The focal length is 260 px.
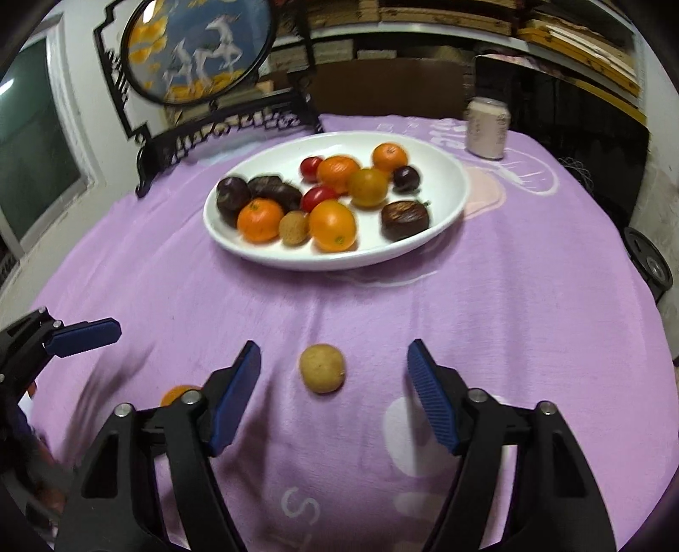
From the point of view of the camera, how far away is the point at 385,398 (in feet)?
0.410

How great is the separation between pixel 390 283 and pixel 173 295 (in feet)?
0.589

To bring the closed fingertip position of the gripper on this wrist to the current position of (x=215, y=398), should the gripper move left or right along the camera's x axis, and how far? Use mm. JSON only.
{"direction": "left", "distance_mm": 42}

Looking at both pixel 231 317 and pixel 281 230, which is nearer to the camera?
pixel 231 317

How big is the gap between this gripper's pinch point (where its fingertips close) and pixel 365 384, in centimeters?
2.6

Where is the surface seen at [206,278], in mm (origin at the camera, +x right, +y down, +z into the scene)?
(-111, 1, 203)

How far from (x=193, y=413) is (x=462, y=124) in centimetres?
59.4

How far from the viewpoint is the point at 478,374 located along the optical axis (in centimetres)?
12.1

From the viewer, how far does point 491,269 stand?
0.559 feet

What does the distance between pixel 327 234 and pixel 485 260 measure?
121 mm

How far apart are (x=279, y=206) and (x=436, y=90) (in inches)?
38.89

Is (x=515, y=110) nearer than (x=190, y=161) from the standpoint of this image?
No

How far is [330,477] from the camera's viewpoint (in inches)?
3.90

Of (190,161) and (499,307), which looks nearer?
(499,307)

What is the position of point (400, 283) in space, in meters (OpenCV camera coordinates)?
(0.044, 0.004, 0.177)

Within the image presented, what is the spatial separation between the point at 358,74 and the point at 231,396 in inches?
45.78

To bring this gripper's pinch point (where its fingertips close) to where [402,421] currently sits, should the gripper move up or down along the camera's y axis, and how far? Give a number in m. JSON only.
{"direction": "down", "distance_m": 0.036}

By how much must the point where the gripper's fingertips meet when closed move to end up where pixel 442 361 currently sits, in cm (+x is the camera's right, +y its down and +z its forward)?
(5.8, 1.1, 0.3)

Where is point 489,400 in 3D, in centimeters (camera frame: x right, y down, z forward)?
(5.1, 4.1, 6.9)

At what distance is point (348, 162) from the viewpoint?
23.4 cm

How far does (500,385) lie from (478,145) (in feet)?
1.115

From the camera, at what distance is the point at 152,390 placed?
5.36 inches

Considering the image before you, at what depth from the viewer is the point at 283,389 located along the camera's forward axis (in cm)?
13.5

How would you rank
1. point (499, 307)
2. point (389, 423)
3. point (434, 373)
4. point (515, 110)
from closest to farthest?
point (434, 373) → point (389, 423) → point (499, 307) → point (515, 110)

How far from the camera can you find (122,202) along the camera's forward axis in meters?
0.402

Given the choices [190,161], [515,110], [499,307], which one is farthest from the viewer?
[515,110]

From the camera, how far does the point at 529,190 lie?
0.785ft
